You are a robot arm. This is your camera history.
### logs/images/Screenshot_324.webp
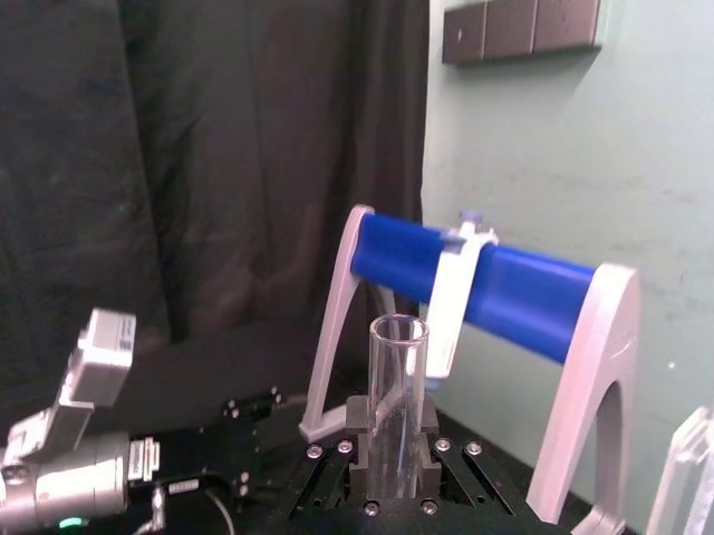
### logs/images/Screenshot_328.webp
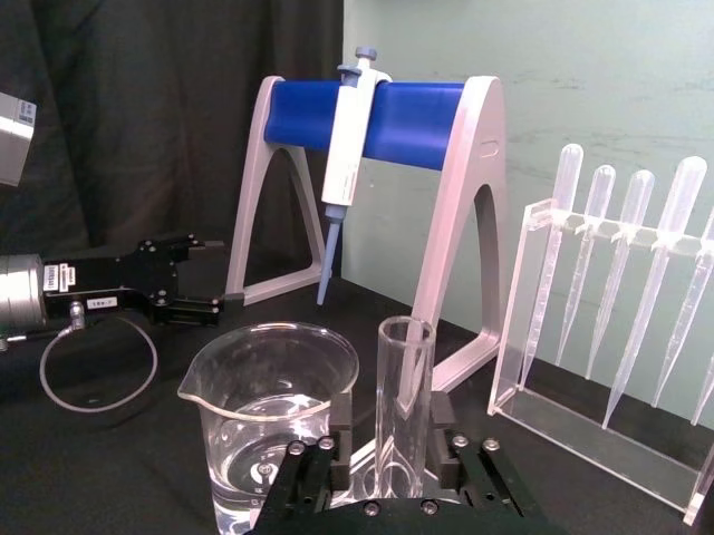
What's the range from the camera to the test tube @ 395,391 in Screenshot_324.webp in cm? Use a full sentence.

The camera's distance to the test tube @ 395,391 in Screenshot_324.webp comes out to 13.1 cm.

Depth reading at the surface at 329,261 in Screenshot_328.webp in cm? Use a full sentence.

The range from the camera to the surface at 329,261 in Screenshot_328.webp is 42.8 cm.

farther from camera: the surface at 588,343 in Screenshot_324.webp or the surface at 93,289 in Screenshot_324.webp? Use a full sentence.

Between the surface at 93,289 in Screenshot_324.webp and the surface at 588,343 in Screenshot_324.webp, the one that lies farther from the camera is the surface at 93,289 in Screenshot_324.webp.

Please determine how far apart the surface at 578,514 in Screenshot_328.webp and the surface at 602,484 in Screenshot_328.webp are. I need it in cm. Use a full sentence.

Measured point to point, the surface at 578,514 in Screenshot_328.webp and the surface at 602,484 in Screenshot_328.webp are 3.9 cm apart.

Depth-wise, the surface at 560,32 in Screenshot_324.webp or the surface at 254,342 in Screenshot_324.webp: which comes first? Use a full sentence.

Checking the surface at 560,32 in Screenshot_324.webp against the surface at 254,342 in Screenshot_324.webp, the one with less depth is the surface at 560,32 in Screenshot_324.webp.

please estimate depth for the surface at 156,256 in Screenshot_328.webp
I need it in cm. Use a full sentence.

The z-distance from the camera to the surface at 156,256 in Screenshot_328.webp is 39.2 cm.

